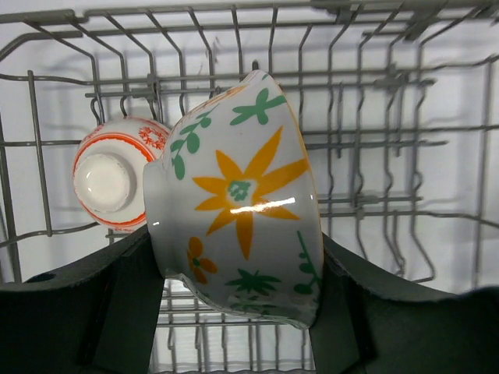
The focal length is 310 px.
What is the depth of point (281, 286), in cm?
9.8
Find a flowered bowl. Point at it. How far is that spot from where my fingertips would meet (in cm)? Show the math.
Where the fingertips would meet: pixel (236, 225), depth ≈ 14.9 cm
Flowered bowl: pixel (232, 212), depth ≈ 9.5 cm
Ahead = object depth - fingertip depth = 9.5 - 14.9 = -5.4 cm
Right of the fingertips ≈ 0.1 cm
Down from the fingertips ≈ -1.0 cm
Total distance = √(ahead² + right² + down²) = √((-5.4)² + 0.1² + (-1.0)²) = 5.5 cm
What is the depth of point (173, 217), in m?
0.105
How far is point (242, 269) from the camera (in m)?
0.098
